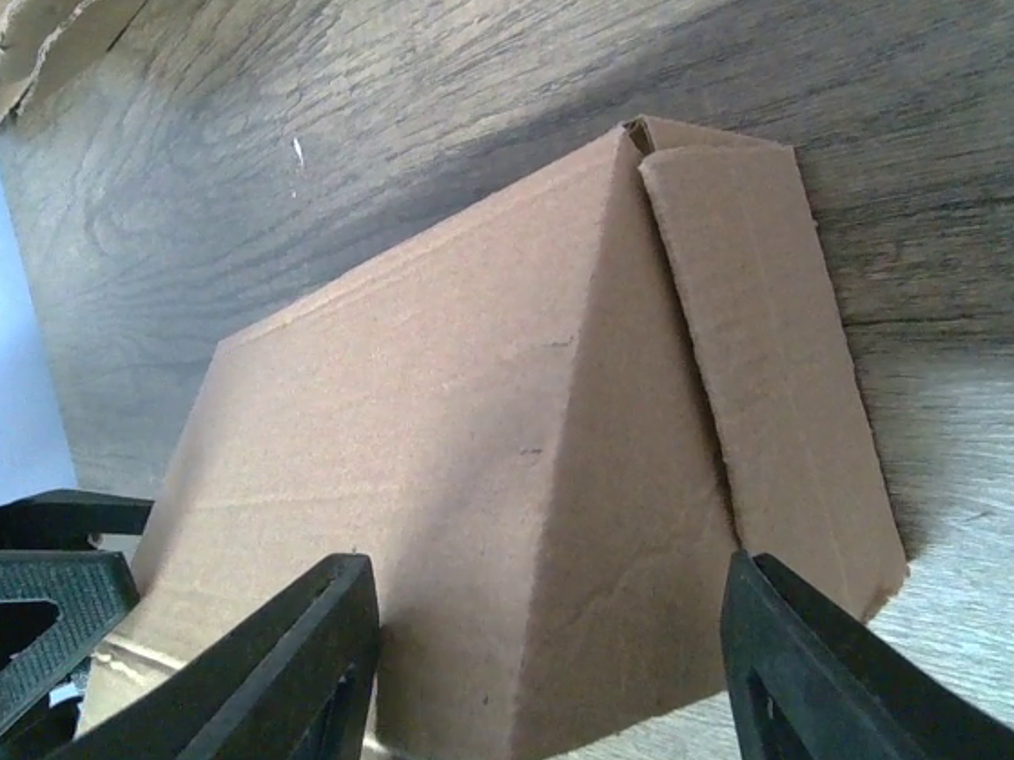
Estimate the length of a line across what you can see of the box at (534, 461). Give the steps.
True size ≈ 17.9 cm
Opposite edges: (127, 619), (844, 341)
Size in the image = √((844 - 127)² + (619 - 341)²) = 769 px
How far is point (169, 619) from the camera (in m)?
0.16
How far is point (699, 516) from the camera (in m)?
0.10
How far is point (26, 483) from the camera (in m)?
0.66
